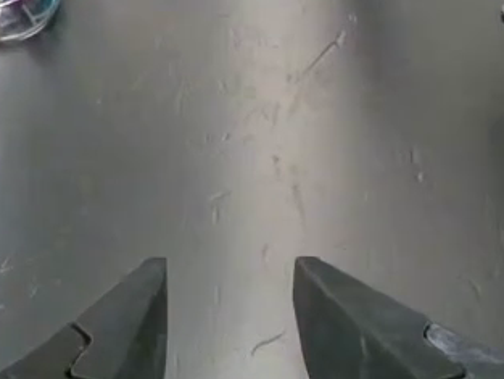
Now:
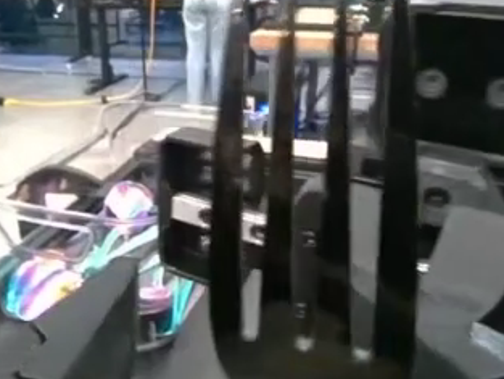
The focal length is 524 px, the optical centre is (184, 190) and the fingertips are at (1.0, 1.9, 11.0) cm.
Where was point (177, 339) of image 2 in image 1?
[61, 10]
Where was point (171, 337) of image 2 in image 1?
[53, 10]
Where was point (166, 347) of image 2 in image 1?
[51, 24]
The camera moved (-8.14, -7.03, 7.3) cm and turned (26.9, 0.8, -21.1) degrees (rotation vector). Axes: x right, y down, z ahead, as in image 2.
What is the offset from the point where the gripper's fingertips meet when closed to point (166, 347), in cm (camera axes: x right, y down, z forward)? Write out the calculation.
Match in image 1: (51, 24)
Lens distortion: small
Corrected for the turn = (51, 24) rotated by (-26.9, -0.8, 21.1) degrees = (72, 234)
Shift in y = 234 - 347 = -113 px
Pixels from centre = 234 - 190 = 44 px
Depth = (focal length * move down - pixels from centre * move ahead) / shift = (524 * (-7.03) - 44 * 7.3) / (-113) = (-3683.72 - 321.2) / (-113) = -4004.92 / (-113) = 35.4 cm
Right of the camera = (x - centre x) * depth / focal length = (166 - 184) * 35.4 / 524 = -1.2 cm
Down from the camera = (y - centre y) * depth / focal length = (347 - 190) * 35.4 / 524 = 10.6 cm
From the fingertips = (right, down, depth) - fingertips = (-1.2, 10.6, 35.4) - (1.0, 1.9, 11.0) = (-2.2, 8.7, 24.4) cm
Would closing now pinch that exact spot? no
